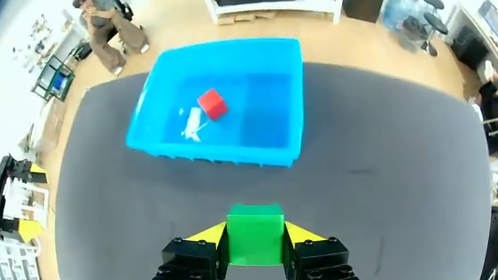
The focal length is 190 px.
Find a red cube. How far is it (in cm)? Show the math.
Position in the image: (212, 102)
Edges: (204, 111), (221, 97)
Span in pixels = √((221 − 204)² + (111 − 97)²) = 22 px
Actual span ≈ 2.9 cm
Depth = focal length × actual span / span in pixels = 190 × 2.9 / 22 = 25.0 cm
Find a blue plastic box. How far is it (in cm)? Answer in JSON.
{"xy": [255, 73], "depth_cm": 28.2}
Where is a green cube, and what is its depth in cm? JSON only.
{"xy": [255, 226], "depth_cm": 10.3}
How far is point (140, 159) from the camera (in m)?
0.28
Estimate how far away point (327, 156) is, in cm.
24.3
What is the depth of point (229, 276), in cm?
21.6
